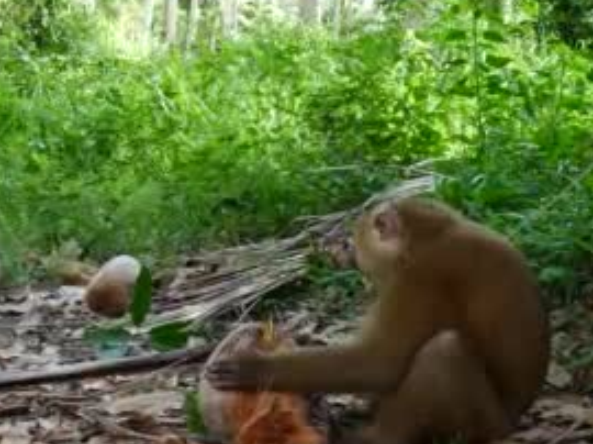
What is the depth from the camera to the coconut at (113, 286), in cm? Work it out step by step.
Edges: (122, 254), (103, 316)
Physical span across the view ~ 24.4 cm
Apparent span = sqrt((122 - 103)**2 + (316 - 254)**2) = 65 px
Focal length ~ 1380 px
Depth = focal length * physical span / apparent span = 1380 * 24.4 / 65 = 518.0 cm
